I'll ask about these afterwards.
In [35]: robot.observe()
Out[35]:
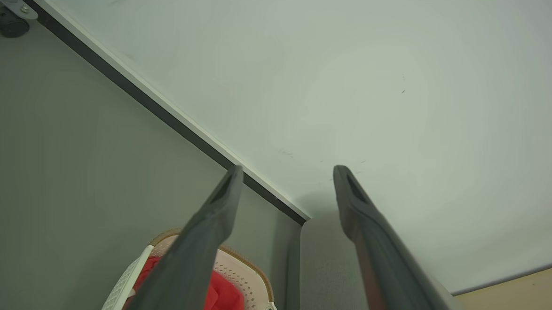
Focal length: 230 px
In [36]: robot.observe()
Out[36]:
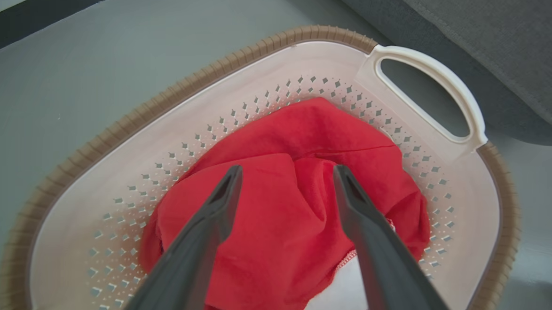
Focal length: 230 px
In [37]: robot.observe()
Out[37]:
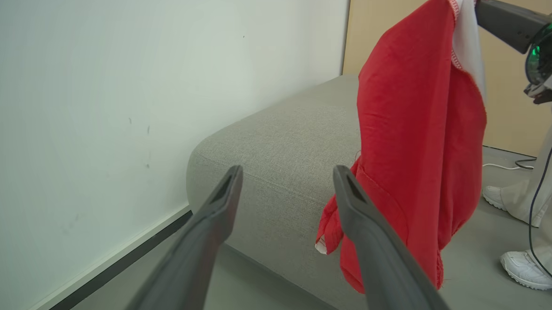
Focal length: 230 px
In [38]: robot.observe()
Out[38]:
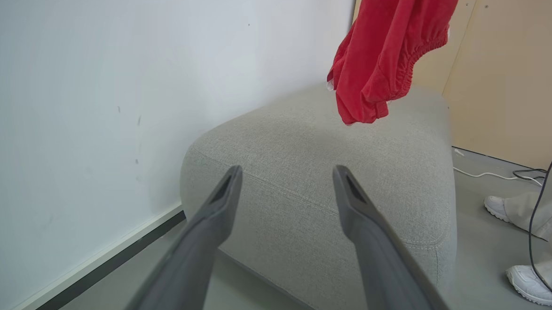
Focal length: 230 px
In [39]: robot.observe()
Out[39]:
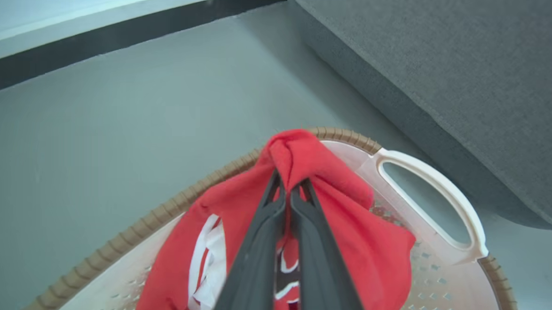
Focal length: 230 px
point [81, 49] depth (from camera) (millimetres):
330
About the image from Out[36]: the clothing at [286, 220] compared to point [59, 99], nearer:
clothing at [286, 220]
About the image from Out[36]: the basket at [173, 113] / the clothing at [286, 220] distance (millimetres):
112
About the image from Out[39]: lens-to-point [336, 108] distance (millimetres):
386
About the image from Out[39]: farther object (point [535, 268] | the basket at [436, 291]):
point [535, 268]
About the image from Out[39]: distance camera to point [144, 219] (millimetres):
129
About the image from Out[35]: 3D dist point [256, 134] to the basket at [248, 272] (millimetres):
378
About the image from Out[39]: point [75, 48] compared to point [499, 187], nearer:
point [499, 187]
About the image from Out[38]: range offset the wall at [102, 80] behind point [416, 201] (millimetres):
87
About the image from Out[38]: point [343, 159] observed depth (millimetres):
415
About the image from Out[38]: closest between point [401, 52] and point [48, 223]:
point [401, 52]
